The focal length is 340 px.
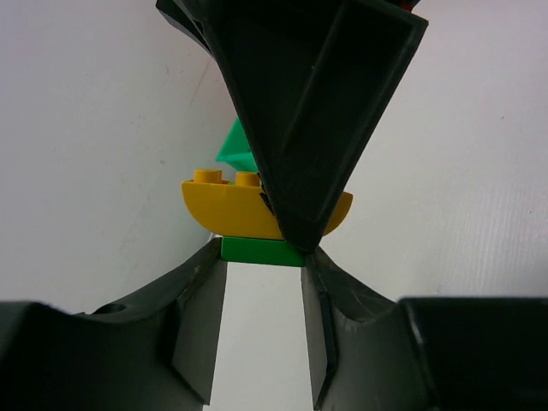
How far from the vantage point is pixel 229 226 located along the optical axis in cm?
12.3

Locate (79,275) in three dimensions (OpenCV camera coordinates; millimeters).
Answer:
(-339, 112, 570)

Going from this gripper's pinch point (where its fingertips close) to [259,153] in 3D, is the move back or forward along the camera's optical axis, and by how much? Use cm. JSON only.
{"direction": "back", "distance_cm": 4.0}

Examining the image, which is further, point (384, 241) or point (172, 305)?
point (384, 241)

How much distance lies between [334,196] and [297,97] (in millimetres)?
35

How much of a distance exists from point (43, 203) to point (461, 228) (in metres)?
0.600

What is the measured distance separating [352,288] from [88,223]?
60.0 cm

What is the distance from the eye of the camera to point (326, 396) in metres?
0.079

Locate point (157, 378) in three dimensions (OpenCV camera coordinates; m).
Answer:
(-0.024, 0.034, 0.067)

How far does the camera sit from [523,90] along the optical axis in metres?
0.355

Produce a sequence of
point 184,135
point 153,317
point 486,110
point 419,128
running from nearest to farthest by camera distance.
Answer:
point 153,317 < point 486,110 < point 419,128 < point 184,135

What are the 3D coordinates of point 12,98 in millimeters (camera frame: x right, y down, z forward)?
(-407, -171, 510)

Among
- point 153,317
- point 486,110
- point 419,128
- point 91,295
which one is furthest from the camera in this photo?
point 91,295

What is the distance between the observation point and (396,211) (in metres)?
0.394

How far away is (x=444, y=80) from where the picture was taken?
0.436 metres

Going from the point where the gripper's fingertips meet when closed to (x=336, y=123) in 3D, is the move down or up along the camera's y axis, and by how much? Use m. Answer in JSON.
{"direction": "up", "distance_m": 0.044}

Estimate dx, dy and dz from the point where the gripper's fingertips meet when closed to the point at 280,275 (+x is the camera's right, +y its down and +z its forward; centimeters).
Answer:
(1.2, 7.6, 32.8)

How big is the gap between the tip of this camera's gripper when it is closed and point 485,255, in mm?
254

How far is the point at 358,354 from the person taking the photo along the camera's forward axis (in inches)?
2.06

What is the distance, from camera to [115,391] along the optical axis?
5.6 centimetres

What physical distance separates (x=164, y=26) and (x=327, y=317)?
2.411ft

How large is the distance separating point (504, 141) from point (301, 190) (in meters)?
0.330

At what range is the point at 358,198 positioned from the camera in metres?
0.445

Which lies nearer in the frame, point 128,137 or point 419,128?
point 419,128

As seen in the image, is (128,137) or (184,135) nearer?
(128,137)

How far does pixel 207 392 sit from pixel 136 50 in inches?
26.34

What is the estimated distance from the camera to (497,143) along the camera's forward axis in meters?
0.347
